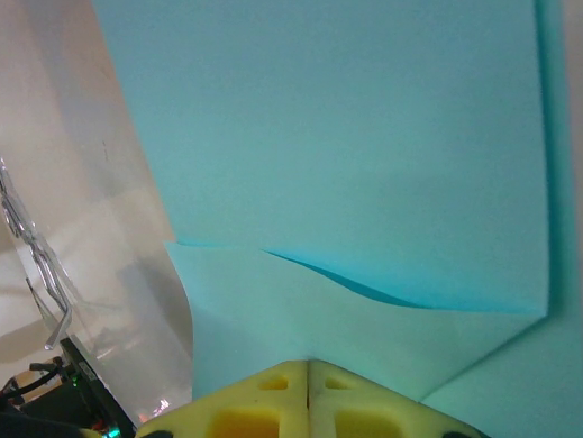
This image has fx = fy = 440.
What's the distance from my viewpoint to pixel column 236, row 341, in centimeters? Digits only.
11.7
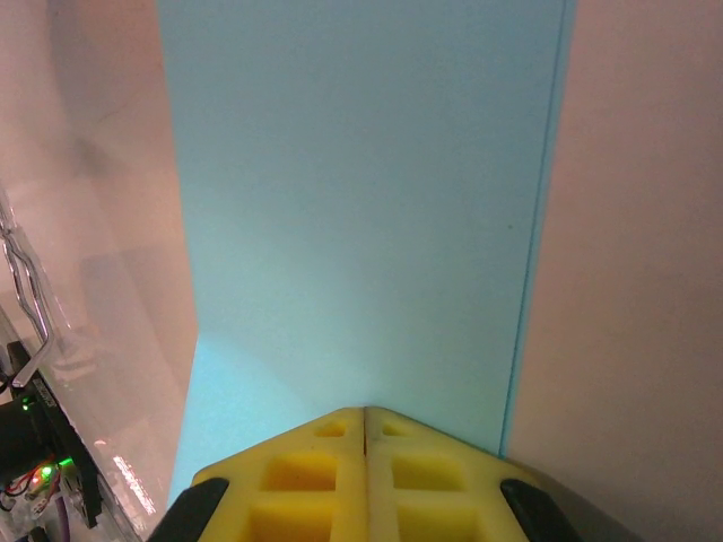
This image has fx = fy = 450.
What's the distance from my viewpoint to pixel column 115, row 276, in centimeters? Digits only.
18.9
